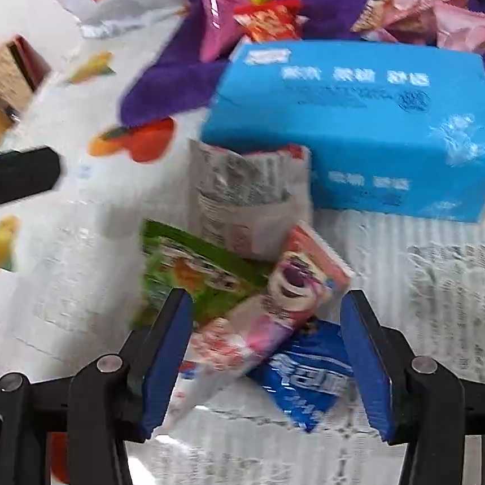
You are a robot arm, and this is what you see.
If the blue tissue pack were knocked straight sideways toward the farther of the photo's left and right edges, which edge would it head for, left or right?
Left

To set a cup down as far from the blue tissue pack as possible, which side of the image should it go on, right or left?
Left

